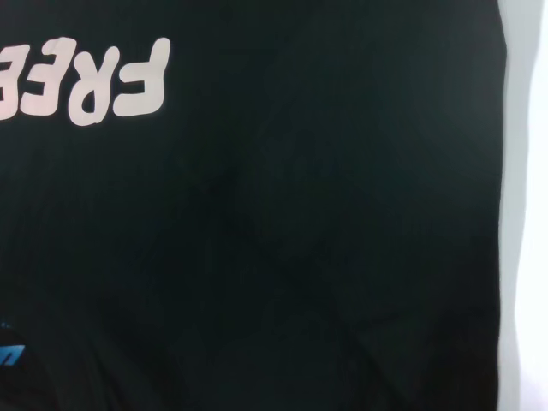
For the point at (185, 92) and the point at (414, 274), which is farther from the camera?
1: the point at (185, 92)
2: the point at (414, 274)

1: the point at (185, 92)

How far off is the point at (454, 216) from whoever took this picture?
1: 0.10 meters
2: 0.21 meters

2: 0.21 meters

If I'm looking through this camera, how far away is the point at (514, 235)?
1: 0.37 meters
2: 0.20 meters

2: 0.20 meters

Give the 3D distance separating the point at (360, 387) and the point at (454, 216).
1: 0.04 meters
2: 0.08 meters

2: 0.08 meters

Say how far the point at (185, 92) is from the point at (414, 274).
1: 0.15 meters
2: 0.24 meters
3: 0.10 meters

1: 0.15 meters

